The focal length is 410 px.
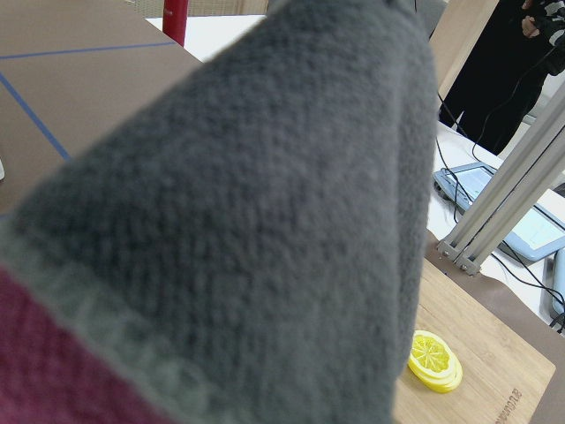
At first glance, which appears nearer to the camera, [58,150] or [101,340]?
[101,340]

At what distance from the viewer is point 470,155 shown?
1.20 meters

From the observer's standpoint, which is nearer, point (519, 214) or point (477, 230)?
point (519, 214)

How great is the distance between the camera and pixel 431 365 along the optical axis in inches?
17.66

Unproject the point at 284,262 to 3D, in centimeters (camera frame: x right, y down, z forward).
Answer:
(0.0, 1.0, 8.0)

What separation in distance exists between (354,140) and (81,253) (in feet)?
0.20

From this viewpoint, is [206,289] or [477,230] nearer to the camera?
[206,289]

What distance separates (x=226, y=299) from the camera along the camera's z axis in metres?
0.07

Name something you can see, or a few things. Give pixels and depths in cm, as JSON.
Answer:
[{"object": "cloth", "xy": [266, 222], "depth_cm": 7.9}]

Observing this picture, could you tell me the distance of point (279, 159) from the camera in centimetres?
8.2

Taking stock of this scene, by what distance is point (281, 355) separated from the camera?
0.258 feet

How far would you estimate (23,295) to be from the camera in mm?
74

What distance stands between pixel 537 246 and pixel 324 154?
3.109 ft

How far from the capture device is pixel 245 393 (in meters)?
0.07

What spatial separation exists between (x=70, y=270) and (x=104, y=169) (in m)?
0.02

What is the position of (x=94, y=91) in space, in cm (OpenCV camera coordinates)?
(-34.4, -21.6, 74.0)

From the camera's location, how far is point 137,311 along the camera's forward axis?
0.07 metres

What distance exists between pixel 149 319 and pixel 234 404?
2.1cm
